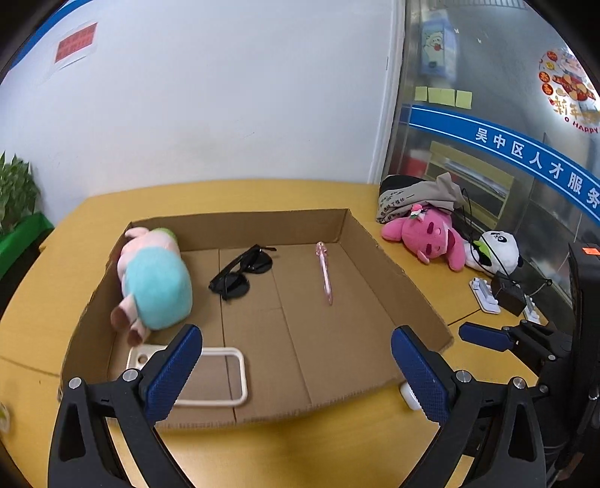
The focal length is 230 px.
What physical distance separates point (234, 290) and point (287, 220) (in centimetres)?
17.9

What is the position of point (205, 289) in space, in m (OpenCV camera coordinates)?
(-0.149, 0.051, 0.356)

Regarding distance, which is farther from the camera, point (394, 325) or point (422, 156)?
point (422, 156)

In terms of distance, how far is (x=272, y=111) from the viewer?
75.3cm

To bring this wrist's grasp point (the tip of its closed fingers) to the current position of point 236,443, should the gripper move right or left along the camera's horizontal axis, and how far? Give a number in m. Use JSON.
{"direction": "left", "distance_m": 0.063}

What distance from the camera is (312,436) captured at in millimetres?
197

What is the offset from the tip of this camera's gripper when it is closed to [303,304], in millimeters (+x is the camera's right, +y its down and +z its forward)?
(12, 37, 229)

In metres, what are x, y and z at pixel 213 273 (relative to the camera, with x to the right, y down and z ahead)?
(-0.146, 0.027, 0.389)

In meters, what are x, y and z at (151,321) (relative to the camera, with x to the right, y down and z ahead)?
(-0.180, 0.078, 0.239)

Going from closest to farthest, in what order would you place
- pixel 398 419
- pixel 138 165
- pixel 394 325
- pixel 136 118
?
pixel 398 419 < pixel 394 325 < pixel 136 118 < pixel 138 165

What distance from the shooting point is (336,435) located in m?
0.199

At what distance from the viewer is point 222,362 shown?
0.838 ft

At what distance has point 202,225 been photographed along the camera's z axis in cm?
40.9

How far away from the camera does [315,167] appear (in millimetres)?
949

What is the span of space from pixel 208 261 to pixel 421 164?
3.230 ft

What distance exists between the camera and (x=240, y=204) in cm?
66.6

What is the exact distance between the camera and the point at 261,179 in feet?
2.966

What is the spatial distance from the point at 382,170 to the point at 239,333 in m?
1.035

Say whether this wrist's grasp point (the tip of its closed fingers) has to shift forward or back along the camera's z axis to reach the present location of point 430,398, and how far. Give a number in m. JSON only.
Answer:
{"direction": "back", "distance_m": 0.067}

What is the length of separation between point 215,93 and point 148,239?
0.679m

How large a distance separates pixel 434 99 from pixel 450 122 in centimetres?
15.2

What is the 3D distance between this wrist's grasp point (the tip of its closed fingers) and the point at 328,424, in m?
0.176

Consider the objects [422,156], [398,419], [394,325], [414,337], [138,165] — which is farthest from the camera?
[422,156]

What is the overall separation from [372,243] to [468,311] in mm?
271

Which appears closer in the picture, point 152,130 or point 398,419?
point 398,419

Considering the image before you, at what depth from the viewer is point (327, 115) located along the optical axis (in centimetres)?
81.8
